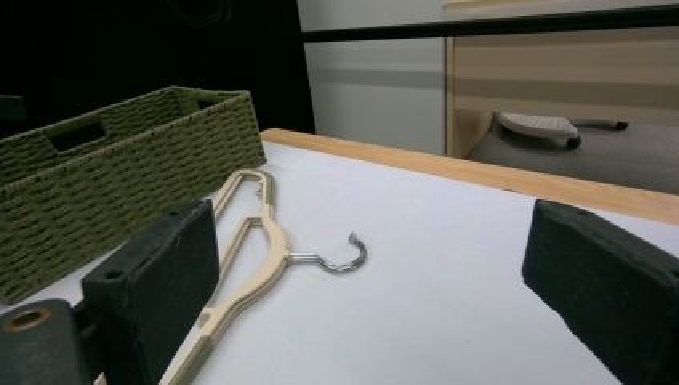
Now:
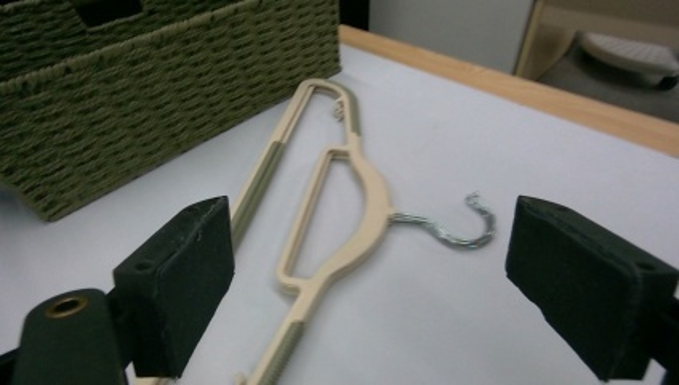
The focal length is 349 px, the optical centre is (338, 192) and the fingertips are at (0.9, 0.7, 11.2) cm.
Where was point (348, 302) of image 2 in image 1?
[251, 322]
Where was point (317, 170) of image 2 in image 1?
[235, 234]
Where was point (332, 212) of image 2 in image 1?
[245, 262]
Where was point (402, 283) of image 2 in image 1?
[293, 303]
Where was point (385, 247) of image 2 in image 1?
[283, 281]
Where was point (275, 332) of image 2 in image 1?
[189, 350]
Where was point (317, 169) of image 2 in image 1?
[236, 233]
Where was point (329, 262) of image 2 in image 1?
[234, 294]
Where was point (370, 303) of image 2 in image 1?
[266, 320]
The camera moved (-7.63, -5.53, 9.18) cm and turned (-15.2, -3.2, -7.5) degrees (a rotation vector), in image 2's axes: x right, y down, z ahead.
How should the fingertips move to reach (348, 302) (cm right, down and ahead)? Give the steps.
Match in image 1: (251, 322)
Lens distortion: small
With the camera's turn undone = (251, 322) rotated by (15.2, 3.2, 7.5) degrees = (266, 213)
Disparity in y = 213 - 302 = -89 px
Pixels from centre = 213 - 192 = 21 px
Depth = (focal length * move down - pixels from centre * move ahead) / disparity = (349 * (-5.53) - 21 * 9.18) / (-89) = (-1929.97 - 192.78) / (-89) = -2122.75 / (-89) = 23.9 cm
Right of the camera = (x - centre x) * depth / focal length = (348 - 338) * 23.9 / 349 = 0.7 cm
Down from the camera = (y - centre y) * depth / focal length = (302 - 192) * 23.9 / 349 = 7.5 cm
From the fingertips = (right, down, depth) - fingertips = (0.7, 7.5, 23.9) - (0.9, 0.7, 11.2) = (-0.2, 6.8, 12.7) cm
If I closed now, would that point be between the fingertips? no
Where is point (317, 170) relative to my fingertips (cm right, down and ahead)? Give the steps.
Match in image 1: (235, 234)
Lens distortion: small
With the camera's turn undone = (235, 234) rotated by (15.2, 3.2, 7.5) degrees = (257, 129)
Disparity in x = 257 - 317 = -60 px
Pixels from centre = 257 - 338 = -81 px
Depth = (focal length * move right - pixels from centre * move ahead) / disparity = (349 * (-7.63) - (-81) * 9.18) / (-60) = (-2662.87 - (-743.58)) / (-60) = -1919.29 / (-60) = 32.0 cm
Right of the camera = (x - centre x) * depth / focal length = (317 - 338) * 32.0 / 349 = -1.9 cm
Down from the camera = (y - centre y) * depth / focal length = (170 - 192) * 32.0 / 349 = -2.0 cm
From the fingertips = (right, down, depth) - fingertips = (-1.9, -2.0, 32.0) - (0.9, 0.7, 11.2) = (-2.8, -2.7, 20.8) cm
If I closed now, would that point be between the fingertips? no
